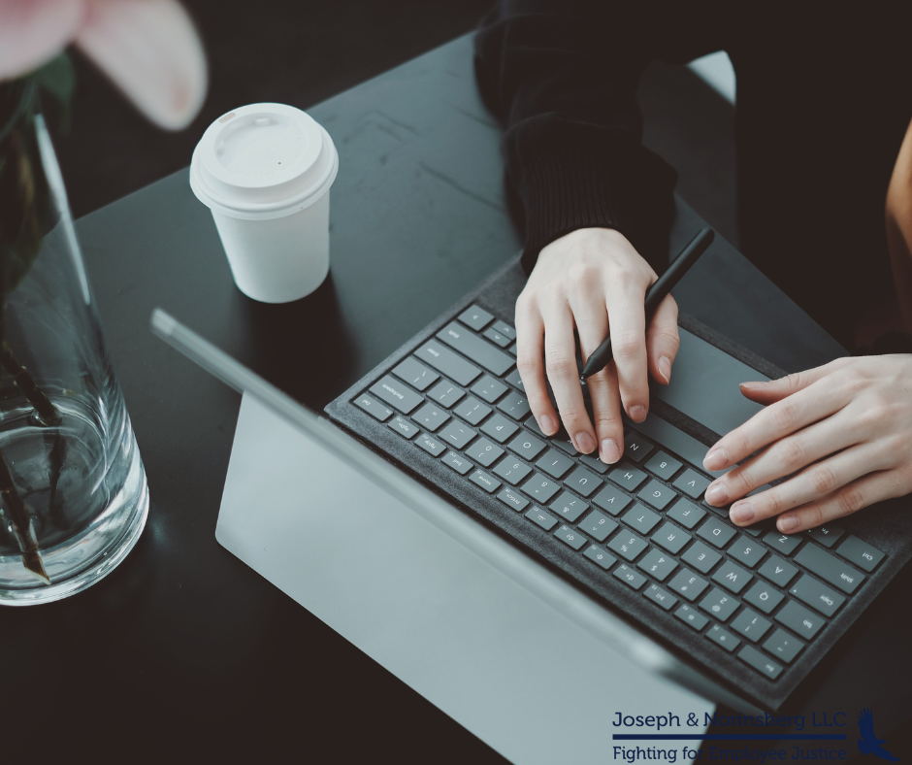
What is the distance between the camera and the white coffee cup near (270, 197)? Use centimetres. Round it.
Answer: 58
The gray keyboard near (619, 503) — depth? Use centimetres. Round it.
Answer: 57
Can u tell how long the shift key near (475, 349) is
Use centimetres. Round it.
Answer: 4
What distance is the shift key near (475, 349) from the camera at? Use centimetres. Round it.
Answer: 63
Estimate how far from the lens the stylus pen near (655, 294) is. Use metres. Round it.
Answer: 0.63
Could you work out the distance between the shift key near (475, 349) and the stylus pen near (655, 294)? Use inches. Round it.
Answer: 4
